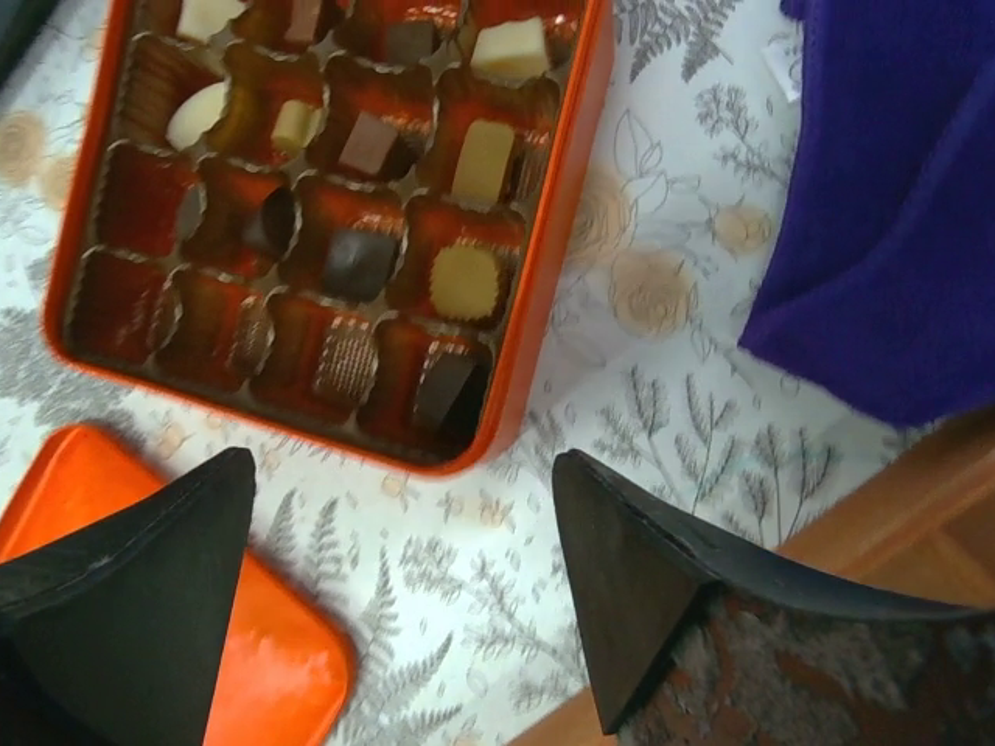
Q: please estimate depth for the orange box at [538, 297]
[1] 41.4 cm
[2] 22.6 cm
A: 2
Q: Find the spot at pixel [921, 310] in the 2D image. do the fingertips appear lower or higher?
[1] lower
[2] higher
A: 1
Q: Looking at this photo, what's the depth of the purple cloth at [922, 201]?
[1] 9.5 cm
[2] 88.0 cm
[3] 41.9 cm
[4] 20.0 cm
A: 4
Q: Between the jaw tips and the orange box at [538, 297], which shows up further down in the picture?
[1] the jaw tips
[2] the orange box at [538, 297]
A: 1
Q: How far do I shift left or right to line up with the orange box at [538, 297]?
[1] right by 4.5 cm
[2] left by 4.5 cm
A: 1
